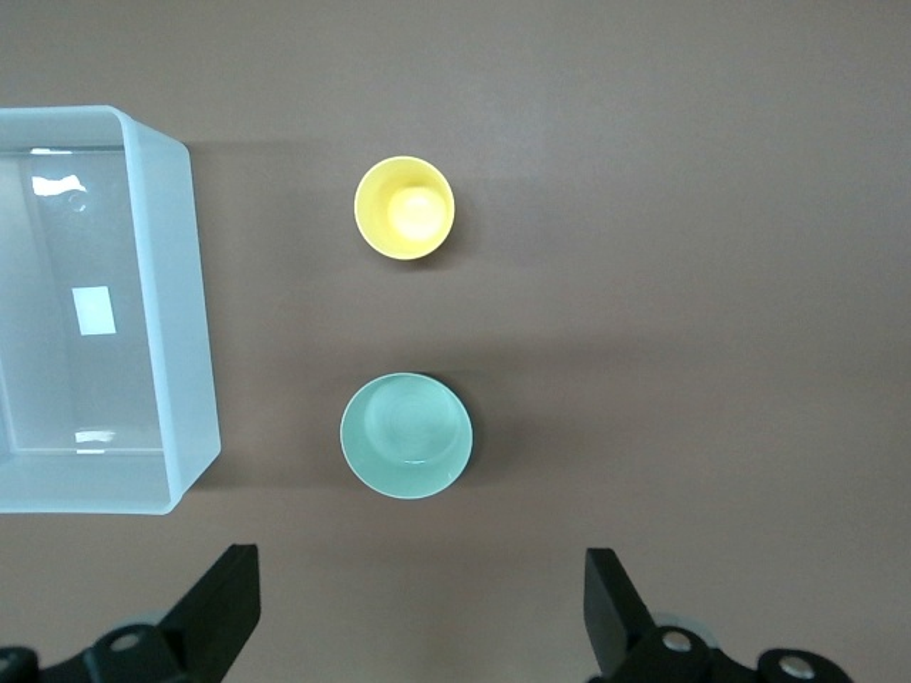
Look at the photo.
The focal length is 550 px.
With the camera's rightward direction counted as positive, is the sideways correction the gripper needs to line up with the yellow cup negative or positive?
negative
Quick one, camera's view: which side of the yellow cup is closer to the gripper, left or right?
right
